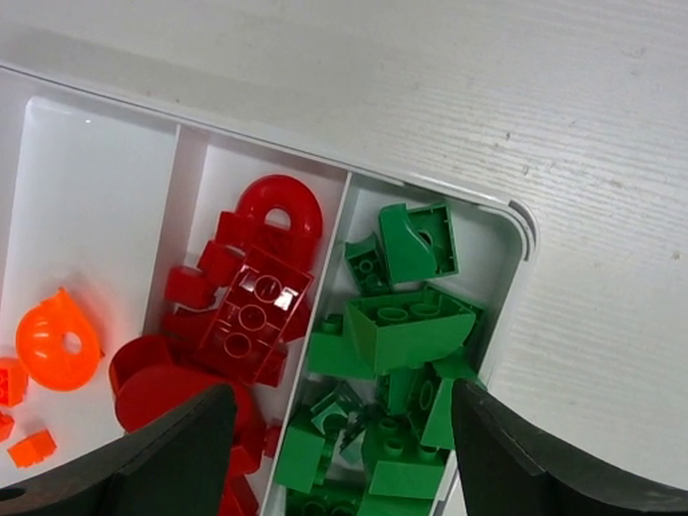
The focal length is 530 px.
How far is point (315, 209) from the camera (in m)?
0.25
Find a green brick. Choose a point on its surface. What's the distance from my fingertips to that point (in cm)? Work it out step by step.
Where the fingertips would meet: at (342, 393), depth ≈ 14.9 cm
Green brick: at (404, 468), depth ≈ 23.4 cm
Ahead = object depth - fingertip depth = 23.4 - 14.9 = 8.5 cm
Right of the fingertips ≈ 2.4 cm
Down from the fingertips ≈ 4.4 cm
Total distance = √(ahead² + right² + down²) = √(8.5² + 2.4² + 4.4²) = 9.9 cm
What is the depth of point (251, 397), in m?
0.26
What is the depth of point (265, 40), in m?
0.26
